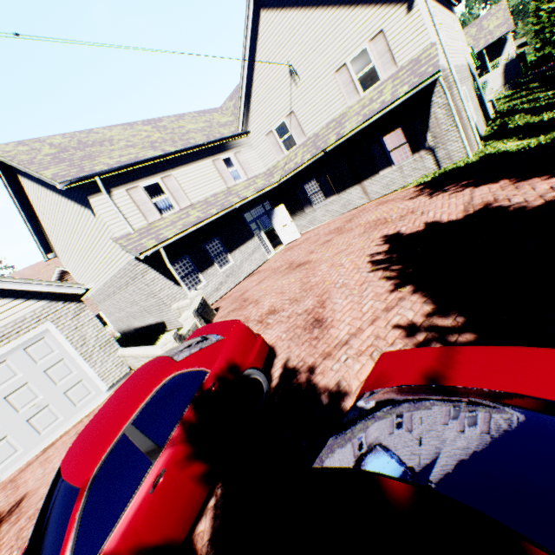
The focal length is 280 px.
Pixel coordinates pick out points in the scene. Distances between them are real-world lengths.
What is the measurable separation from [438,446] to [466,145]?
1254cm

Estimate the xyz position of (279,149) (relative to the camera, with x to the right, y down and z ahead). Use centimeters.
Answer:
(13, -745, 1616)

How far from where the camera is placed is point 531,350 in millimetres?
1685

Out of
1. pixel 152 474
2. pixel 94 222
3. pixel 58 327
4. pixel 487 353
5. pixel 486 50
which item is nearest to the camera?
pixel 487 353

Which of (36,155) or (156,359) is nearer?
(156,359)

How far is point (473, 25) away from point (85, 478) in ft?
216

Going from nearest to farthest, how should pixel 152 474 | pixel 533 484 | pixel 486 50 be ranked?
pixel 533 484
pixel 152 474
pixel 486 50

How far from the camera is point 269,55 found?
1382 centimetres

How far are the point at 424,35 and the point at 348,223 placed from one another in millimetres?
7322

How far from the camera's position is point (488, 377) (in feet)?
5.54

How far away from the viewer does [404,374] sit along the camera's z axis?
6.79 ft

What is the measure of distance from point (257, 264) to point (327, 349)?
11250mm

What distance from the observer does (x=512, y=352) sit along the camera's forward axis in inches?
68.5

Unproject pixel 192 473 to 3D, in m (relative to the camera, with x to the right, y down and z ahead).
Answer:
(-1.03, 2.38, 3.38)

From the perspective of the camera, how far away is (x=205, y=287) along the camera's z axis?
42.9 ft

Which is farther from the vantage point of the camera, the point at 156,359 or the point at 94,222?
the point at 94,222

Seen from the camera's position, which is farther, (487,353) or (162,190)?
(162,190)

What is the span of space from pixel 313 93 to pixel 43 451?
17.5 metres

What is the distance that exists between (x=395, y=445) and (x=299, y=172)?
16378 mm

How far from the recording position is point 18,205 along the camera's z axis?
1484 cm

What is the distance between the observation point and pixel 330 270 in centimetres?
752

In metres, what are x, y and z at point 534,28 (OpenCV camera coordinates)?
(47.83, -46.38, 51.62)

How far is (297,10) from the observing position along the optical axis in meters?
12.2
